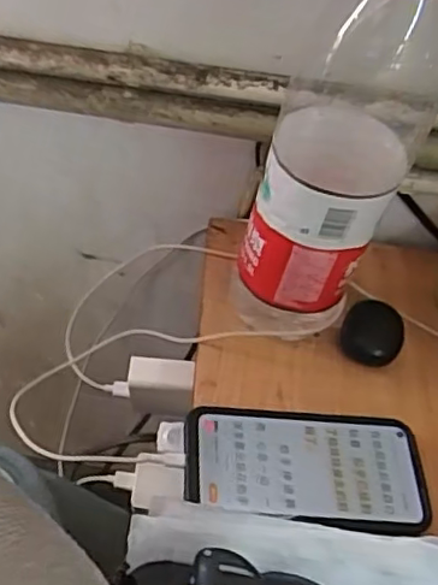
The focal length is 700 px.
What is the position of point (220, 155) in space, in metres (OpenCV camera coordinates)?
(0.001, -0.116, 0.593)

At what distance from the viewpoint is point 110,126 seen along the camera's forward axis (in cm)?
58.6

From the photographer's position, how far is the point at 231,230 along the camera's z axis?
64.0 cm

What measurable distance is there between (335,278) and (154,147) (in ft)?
0.653

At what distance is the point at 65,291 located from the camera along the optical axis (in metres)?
0.768

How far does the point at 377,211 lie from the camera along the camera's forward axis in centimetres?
46.0

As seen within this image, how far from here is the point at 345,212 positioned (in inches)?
17.89

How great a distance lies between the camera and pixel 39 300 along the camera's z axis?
77.8 cm

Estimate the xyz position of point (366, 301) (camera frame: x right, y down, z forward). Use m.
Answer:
(0.119, 0.007, 0.597)

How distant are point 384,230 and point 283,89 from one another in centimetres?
19.2

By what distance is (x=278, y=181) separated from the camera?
0.463 meters

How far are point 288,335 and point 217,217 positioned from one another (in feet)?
0.490

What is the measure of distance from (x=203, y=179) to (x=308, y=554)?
0.350m

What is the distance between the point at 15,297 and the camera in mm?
777

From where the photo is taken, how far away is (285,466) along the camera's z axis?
501 millimetres

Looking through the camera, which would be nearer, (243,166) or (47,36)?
(47,36)

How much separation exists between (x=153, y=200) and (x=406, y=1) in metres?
0.321

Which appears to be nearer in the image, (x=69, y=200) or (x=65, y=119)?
(x=65, y=119)

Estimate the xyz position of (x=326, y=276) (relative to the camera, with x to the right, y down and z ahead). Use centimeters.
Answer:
(7.4, -1.2, 50.3)

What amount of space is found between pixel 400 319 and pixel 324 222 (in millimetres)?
171

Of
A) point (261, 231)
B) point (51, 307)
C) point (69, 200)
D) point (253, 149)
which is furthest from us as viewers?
point (51, 307)

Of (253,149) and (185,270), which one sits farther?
(185,270)

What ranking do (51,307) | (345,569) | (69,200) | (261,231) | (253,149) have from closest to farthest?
(345,569)
(261,231)
(253,149)
(69,200)
(51,307)
